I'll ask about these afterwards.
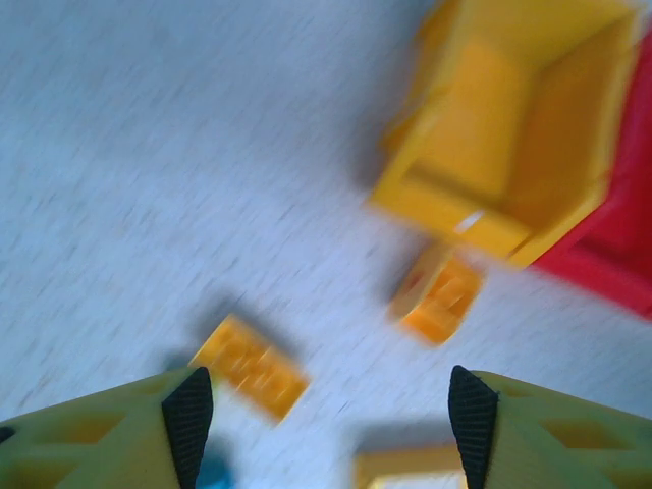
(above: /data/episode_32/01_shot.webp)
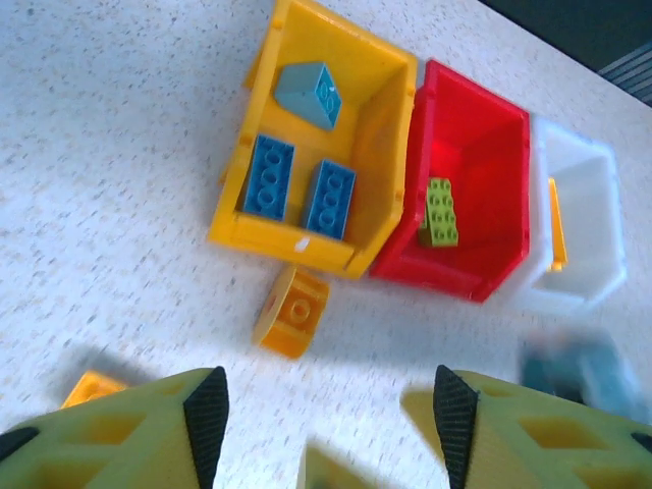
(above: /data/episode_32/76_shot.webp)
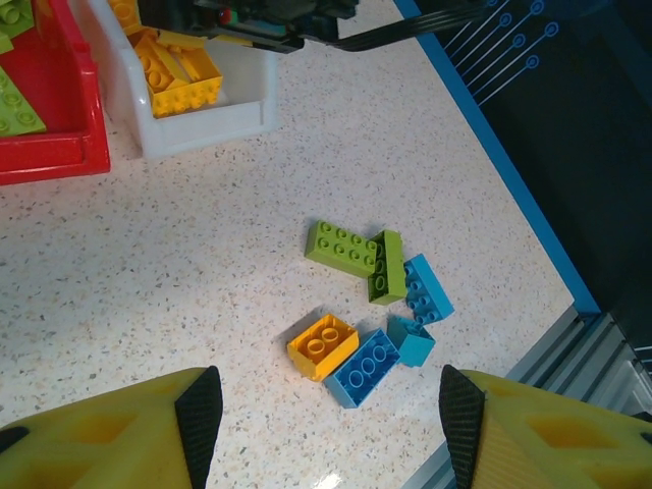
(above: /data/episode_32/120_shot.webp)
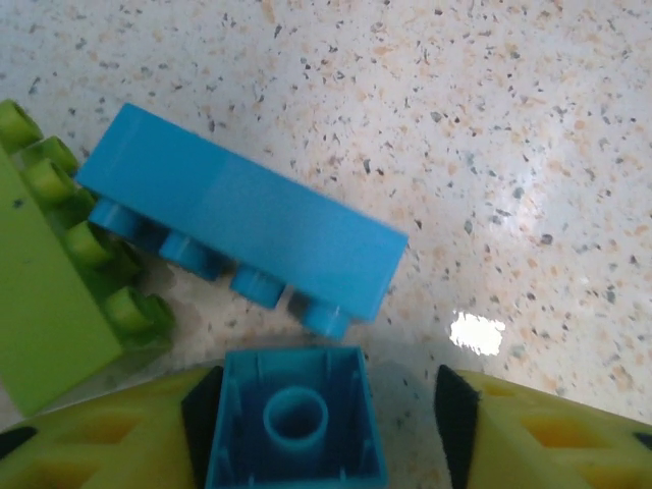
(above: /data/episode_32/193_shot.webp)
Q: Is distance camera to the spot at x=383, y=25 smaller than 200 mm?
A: yes
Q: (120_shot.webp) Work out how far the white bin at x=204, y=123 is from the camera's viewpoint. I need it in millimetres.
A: 309
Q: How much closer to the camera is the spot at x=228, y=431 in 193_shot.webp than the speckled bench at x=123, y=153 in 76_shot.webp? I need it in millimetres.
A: 204
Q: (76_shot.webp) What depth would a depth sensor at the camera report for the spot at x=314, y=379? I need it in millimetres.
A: 312
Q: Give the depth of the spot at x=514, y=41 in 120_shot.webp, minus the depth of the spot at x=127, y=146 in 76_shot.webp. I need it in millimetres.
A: 277
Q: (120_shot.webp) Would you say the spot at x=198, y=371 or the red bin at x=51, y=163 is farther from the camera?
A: red bin at x=51, y=163
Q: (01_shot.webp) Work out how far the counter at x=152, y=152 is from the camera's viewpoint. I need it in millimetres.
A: 242
